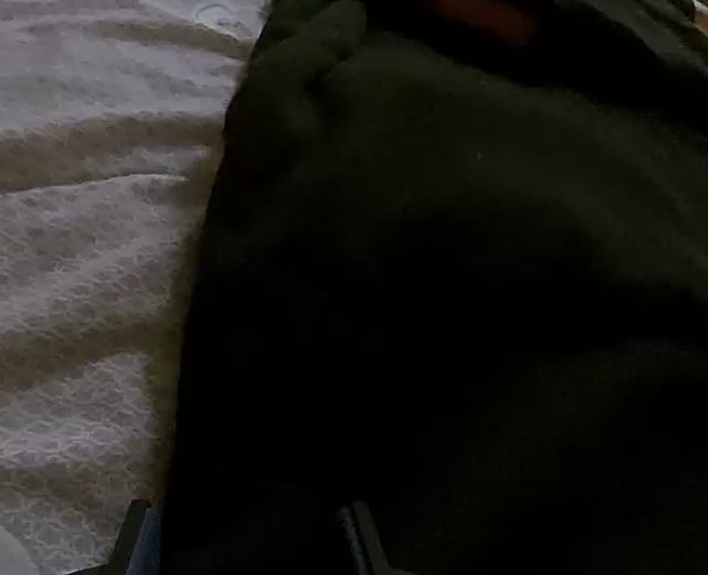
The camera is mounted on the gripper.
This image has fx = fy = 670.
Find the black garment and give the pixel.
(x=571, y=348)
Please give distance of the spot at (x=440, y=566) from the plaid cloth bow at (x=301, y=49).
Not in this picture.
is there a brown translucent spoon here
No.
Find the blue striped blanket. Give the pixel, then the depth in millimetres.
Not found.
